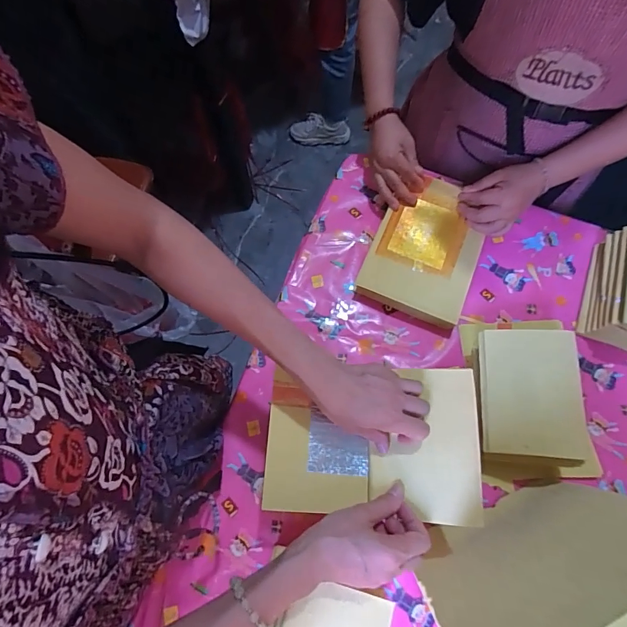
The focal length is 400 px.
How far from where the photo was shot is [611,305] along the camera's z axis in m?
0.598

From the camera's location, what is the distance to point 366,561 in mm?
376

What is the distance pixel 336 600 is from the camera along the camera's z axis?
0.444m

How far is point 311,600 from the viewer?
44.3cm

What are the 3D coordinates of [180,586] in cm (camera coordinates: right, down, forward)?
(-17.2, 35.3, 52.1)

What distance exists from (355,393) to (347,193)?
1.387ft

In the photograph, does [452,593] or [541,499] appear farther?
[541,499]

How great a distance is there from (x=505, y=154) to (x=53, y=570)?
0.741m

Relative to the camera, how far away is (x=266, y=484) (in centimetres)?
56.7

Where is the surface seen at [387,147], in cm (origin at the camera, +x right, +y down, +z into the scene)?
(11.4, -25.8, 62.3)

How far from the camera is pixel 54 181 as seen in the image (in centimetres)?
25.0

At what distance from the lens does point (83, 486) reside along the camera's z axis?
0.748 ft

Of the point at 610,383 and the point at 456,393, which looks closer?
the point at 456,393

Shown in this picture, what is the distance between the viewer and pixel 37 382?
200mm

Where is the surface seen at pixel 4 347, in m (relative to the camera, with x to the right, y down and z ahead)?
(-0.145, 0.016, 0.189)

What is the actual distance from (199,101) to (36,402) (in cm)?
125.4

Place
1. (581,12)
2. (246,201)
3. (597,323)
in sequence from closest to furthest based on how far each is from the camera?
(581,12) < (597,323) < (246,201)

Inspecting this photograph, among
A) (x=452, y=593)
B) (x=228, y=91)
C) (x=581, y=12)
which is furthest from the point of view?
(x=228, y=91)

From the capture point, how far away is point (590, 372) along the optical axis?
2.015ft

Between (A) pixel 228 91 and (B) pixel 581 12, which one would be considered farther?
(A) pixel 228 91

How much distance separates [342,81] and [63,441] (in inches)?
68.15

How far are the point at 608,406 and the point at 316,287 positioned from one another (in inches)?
18.63

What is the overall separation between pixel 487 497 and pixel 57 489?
1.779ft
